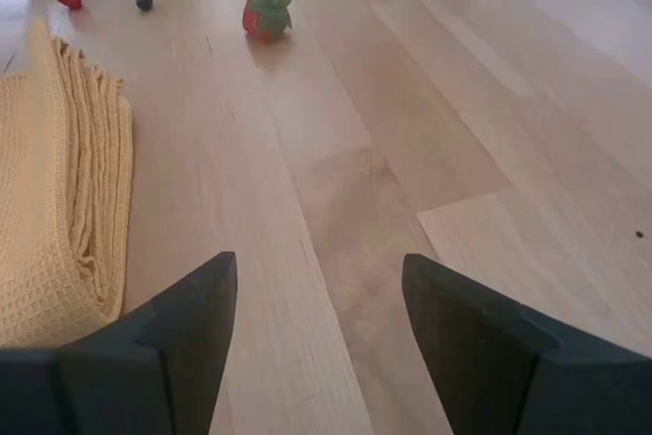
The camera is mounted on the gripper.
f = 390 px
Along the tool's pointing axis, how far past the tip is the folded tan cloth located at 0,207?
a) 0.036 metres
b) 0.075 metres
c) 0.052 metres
b)
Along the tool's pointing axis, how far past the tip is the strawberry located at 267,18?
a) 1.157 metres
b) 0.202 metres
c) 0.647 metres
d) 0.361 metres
b)
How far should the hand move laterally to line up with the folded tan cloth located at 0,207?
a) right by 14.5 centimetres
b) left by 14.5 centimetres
b)
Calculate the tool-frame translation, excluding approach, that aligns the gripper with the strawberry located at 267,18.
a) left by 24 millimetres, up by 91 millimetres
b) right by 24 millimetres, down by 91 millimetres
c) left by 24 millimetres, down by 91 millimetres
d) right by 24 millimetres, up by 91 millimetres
a)
